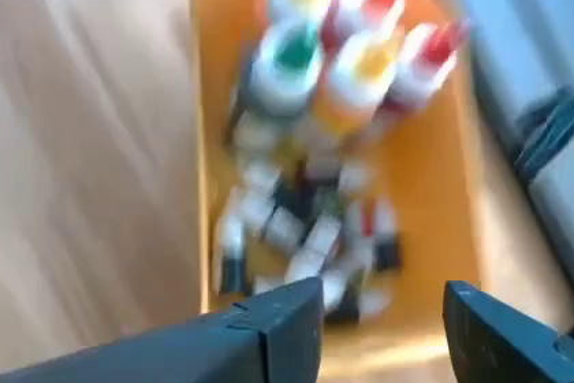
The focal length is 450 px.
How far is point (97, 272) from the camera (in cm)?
22.5
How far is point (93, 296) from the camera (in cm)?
22.3
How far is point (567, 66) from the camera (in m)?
1.60
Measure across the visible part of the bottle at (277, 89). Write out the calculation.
Real size ≈ 3.1 cm
Edge pixels: (243, 74), (307, 102)
Apparent size = √((307 − 243)² + (102 − 74)²) = 70 px
